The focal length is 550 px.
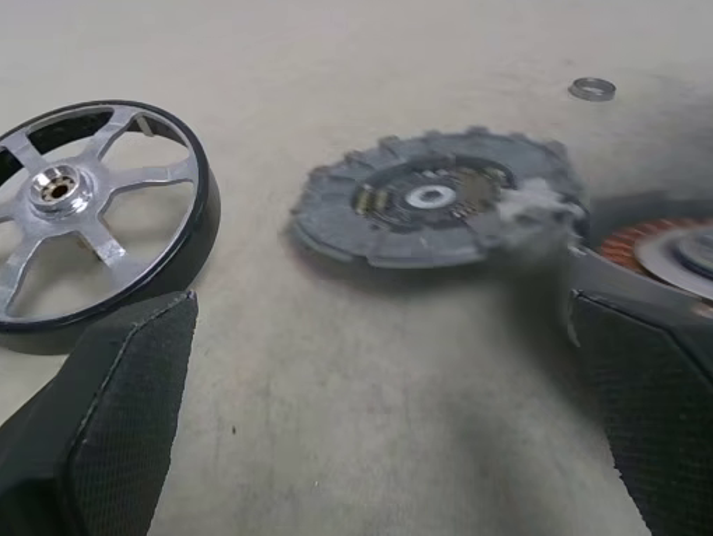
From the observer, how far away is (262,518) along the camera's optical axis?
110mm

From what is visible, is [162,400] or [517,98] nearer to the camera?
[162,400]

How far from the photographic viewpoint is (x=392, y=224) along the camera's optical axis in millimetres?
153

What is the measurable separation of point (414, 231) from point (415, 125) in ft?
0.30

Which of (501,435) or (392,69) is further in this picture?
(392,69)

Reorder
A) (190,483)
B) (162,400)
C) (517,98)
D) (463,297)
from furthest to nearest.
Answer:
(517,98)
(463,297)
(190,483)
(162,400)

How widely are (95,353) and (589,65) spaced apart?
25.9 cm

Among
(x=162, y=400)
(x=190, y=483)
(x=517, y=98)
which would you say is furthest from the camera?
(x=517, y=98)

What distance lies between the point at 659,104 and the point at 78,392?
0.798 ft

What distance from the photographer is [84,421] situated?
0.195ft

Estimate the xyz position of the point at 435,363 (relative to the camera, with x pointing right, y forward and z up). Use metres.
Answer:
(0.019, 0.136, -0.023)

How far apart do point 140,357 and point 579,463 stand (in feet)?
0.29

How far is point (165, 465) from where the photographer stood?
0.272ft

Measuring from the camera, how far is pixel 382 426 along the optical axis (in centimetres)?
12.4

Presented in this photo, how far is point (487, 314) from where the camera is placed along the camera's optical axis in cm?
14.8

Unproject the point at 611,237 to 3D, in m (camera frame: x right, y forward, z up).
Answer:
(0.066, 0.146, 0.008)

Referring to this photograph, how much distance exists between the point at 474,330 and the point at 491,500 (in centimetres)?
4.4

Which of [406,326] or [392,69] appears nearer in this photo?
[406,326]

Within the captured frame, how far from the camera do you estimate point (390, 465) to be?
0.12 m

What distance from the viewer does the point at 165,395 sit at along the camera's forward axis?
0.08m

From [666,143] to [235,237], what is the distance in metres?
0.16

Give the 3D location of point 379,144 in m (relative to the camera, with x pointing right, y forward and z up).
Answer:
(0.008, 0.190, 0.042)

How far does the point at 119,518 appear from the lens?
6.5 cm
